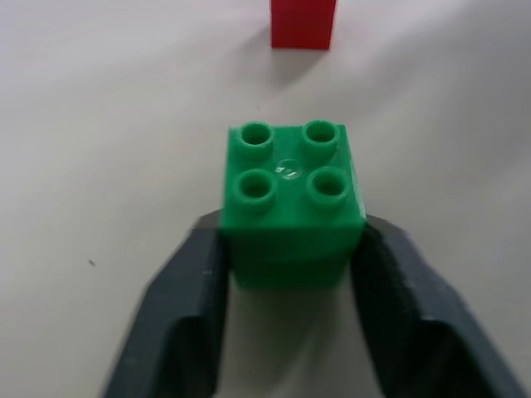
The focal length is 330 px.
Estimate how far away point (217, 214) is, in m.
0.09
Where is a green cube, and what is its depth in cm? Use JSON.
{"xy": [294, 213], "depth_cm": 7.7}
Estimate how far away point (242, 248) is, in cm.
8.3
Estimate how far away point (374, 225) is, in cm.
8.2
